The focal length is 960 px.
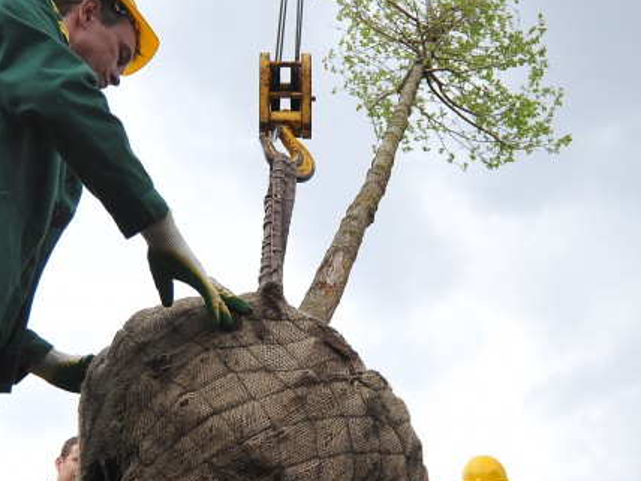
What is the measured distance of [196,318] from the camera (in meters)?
2.39

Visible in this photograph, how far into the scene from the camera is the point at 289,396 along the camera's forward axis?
2213 mm

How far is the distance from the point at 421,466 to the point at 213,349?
2.16 feet

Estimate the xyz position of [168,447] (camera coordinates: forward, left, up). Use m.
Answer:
(2.15, 0.34, -0.47)

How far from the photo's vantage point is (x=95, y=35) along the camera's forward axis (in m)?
2.66

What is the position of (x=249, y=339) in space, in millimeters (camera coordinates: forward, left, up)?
(2346, 174, -243)

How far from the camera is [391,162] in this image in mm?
9098

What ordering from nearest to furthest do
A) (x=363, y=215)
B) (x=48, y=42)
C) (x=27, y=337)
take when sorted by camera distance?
(x=48, y=42) → (x=27, y=337) → (x=363, y=215)

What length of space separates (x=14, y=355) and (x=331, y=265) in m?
5.72

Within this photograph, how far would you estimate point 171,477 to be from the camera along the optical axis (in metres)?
2.11

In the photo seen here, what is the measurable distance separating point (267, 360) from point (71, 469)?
3539 mm

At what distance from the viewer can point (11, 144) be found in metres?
2.11

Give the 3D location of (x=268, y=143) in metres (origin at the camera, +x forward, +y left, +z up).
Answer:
(3.86, 0.21, 0.39)

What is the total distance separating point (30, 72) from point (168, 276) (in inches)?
22.3

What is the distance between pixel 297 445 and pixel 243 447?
122 millimetres

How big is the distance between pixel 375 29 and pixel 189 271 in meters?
9.91

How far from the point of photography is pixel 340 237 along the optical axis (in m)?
8.20

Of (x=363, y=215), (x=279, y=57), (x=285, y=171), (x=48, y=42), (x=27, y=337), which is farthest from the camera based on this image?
(x=363, y=215)

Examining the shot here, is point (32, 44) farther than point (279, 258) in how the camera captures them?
No

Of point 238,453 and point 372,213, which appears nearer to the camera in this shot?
point 238,453

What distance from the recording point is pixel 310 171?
12.7 ft

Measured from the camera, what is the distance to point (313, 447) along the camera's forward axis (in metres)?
2.16

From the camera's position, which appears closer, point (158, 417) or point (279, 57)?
point (158, 417)
